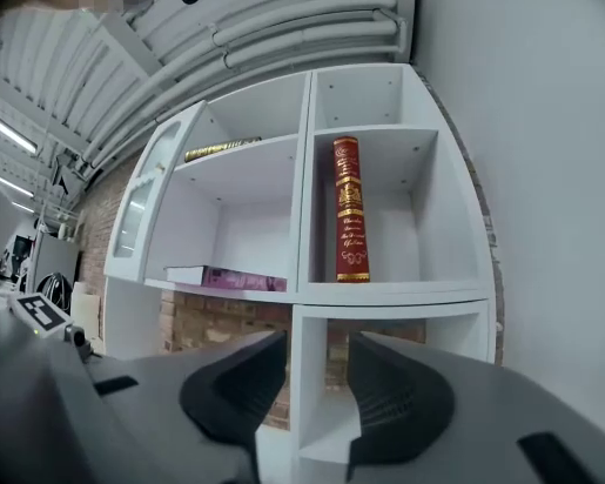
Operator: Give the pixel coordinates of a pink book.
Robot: x=223, y=275
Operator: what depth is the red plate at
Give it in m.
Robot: I don't see a red plate.
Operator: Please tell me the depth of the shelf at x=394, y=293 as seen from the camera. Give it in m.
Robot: 0.216 metres.
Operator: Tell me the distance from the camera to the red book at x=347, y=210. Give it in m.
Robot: 0.265 metres.
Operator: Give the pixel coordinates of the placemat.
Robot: No placemat in view, so I can't say.
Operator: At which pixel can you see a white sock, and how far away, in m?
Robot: I don't see any white sock in this image.
